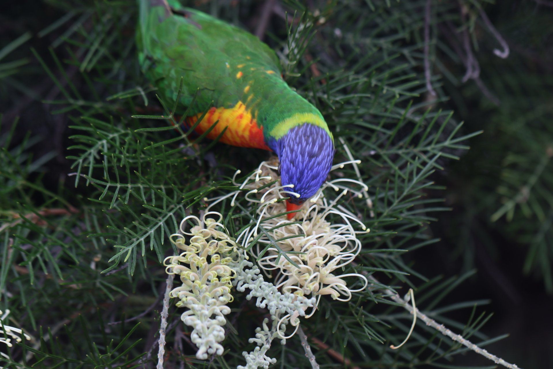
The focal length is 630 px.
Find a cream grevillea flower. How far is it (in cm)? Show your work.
Pixel: (304, 235)
Endpoints: (257, 167), (347, 299)
Size in the image = √((347 − 257)² + (299 − 167)²) = 160 px
Actual size ≈ 9.2 cm
Depth = focal length × actual size ÷ size in the image = 630 × 9.2 ÷ 160 = 36.2 cm
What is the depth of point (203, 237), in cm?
34.5
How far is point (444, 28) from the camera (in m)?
0.535
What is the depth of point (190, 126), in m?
0.448
